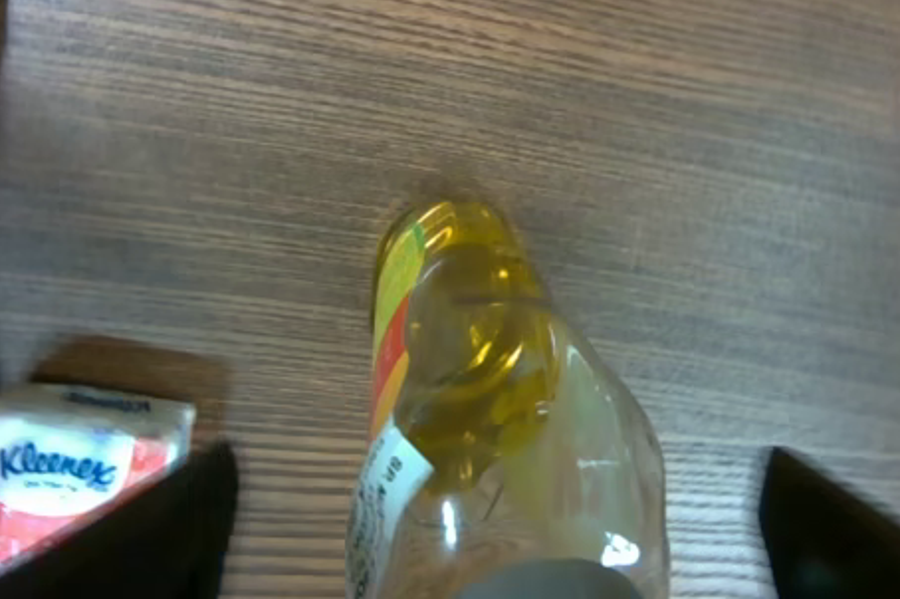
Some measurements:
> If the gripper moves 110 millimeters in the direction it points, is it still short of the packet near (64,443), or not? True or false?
false
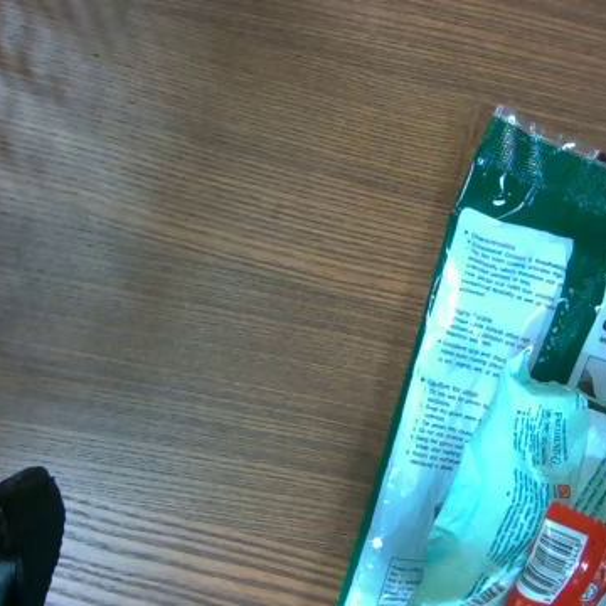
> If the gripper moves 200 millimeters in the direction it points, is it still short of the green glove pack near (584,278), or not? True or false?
false
